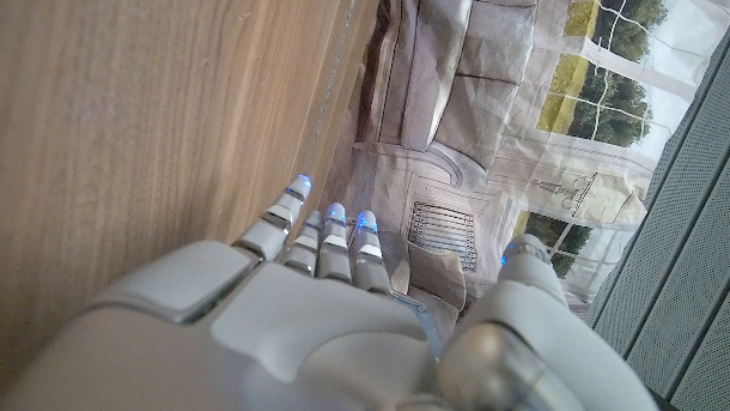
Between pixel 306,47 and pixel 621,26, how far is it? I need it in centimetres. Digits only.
75.4
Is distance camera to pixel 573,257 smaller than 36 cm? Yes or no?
no
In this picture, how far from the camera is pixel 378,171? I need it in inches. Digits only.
26.1
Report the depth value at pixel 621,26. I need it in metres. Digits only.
0.625
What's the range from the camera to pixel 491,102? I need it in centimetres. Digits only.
65.1
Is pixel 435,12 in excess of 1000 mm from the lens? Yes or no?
no
